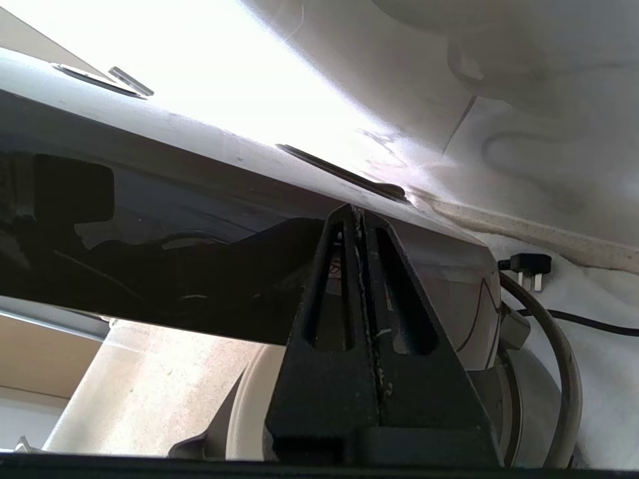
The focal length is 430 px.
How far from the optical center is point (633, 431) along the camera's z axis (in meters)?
0.309

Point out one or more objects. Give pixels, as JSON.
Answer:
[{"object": "lid", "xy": [155, 219]}]

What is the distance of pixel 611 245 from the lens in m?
0.347

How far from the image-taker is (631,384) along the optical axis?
0.317m

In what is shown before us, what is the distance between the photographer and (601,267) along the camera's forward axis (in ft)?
1.171

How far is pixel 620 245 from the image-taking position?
13.46 inches

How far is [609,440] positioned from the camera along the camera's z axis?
0.315m

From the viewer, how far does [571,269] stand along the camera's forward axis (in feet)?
1.217

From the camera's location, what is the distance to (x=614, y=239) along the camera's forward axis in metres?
0.341
